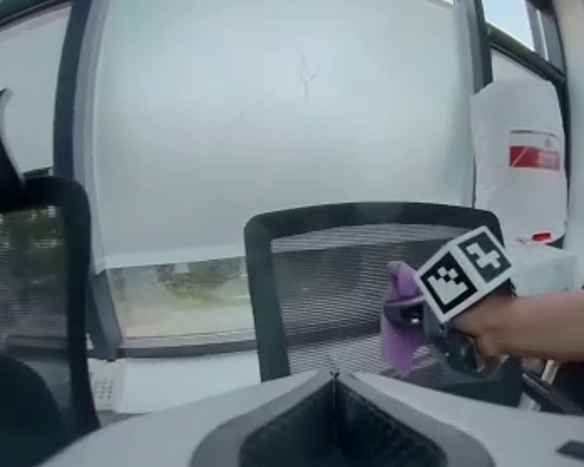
- What's the camera's distance to the surface at 181,399? Measure in mm. No need to be exact.
= 702
- How much greater is the camera distance to the surface at 136,87 than to the cloth near 400,348? Measure in mm. No need to be exact.
= 461
- Depth of the chair near 352,278 from the viewer? Measure in mm. No need to be exact.
= 395
- How far into the scene is the surface at 395,107, counting from the camera? Measure in mm. No need to be exact.
= 964
- Camera distance of the surface at 454,168? Measure in mm. No need to be exact.
= 1049
- Range to the surface at 122,134? Measure in mm. No need to be exact.
= 839
- How far from the camera would you say the surface at 211,246 is? Measure in mm. No need to be exact.
= 951
- How far from the camera would you say the surface at 348,66 is? Measure in mm. No need to be exact.
= 908
